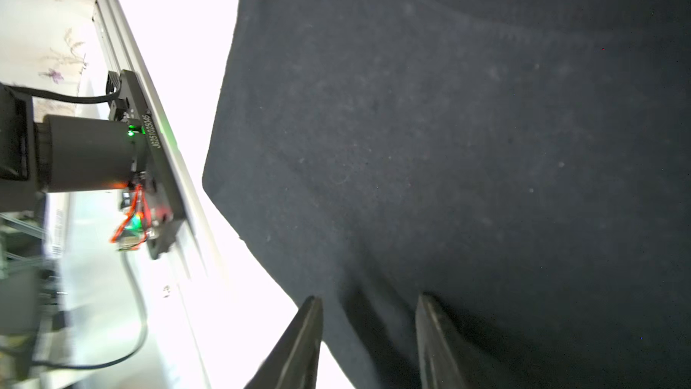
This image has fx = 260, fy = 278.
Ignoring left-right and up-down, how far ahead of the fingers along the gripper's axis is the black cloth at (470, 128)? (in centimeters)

roughly 1.8 centimeters

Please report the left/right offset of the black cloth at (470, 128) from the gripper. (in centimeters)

right by 3.4 centimeters

